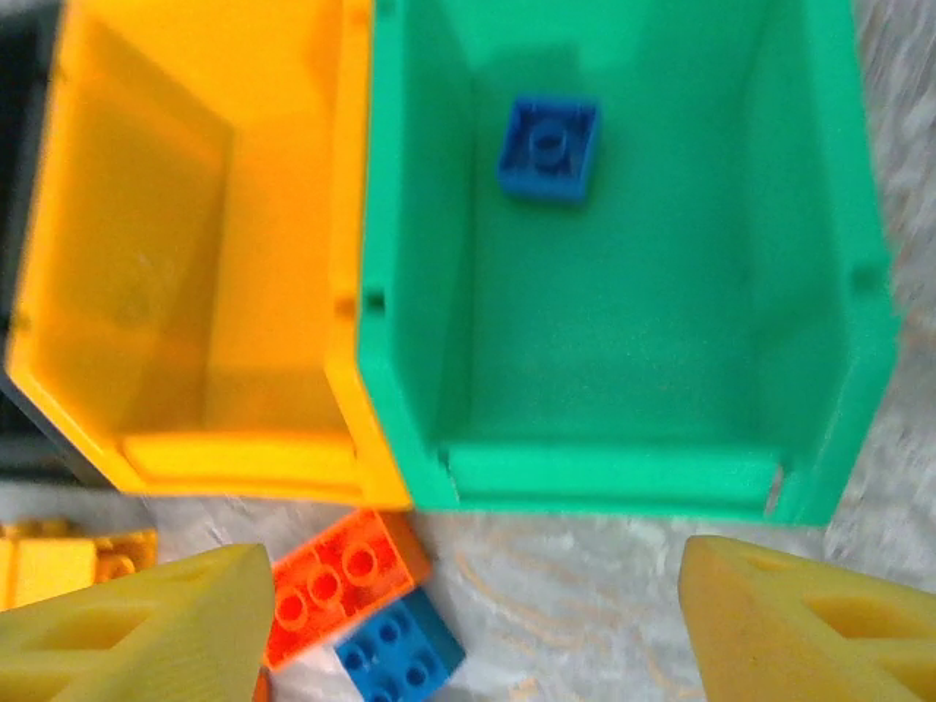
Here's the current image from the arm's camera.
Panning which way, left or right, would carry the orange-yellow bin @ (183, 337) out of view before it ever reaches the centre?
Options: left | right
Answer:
right
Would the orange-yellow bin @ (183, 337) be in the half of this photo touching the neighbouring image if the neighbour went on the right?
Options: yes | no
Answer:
no
